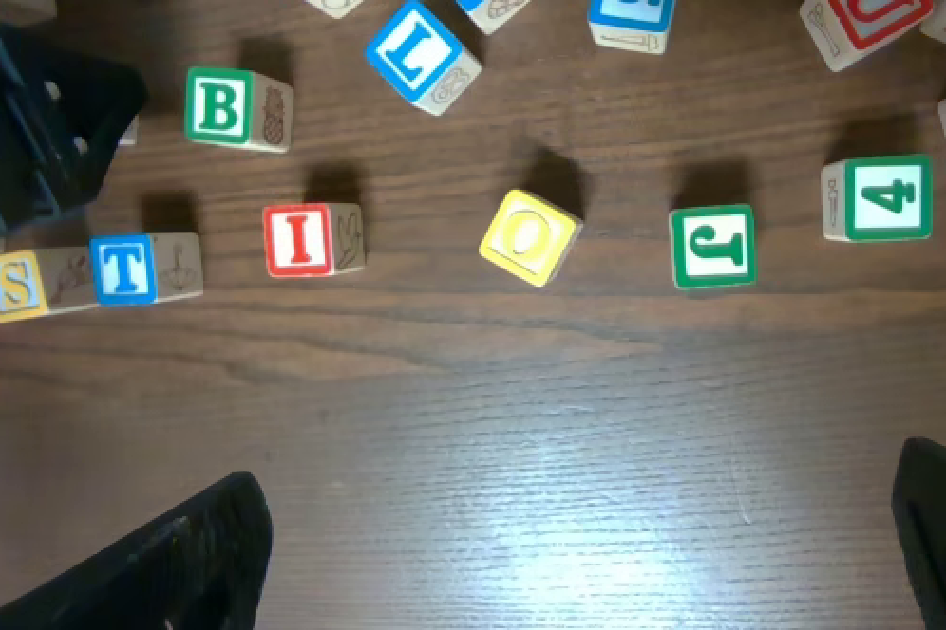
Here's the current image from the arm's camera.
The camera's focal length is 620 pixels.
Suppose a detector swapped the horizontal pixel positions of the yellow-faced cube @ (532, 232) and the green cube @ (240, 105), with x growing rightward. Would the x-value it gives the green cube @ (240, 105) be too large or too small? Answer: too large
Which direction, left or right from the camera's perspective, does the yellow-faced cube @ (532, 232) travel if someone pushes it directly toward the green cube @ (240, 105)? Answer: left
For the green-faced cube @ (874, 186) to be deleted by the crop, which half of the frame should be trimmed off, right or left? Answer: right
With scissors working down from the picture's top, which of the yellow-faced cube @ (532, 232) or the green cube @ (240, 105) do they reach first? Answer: the green cube
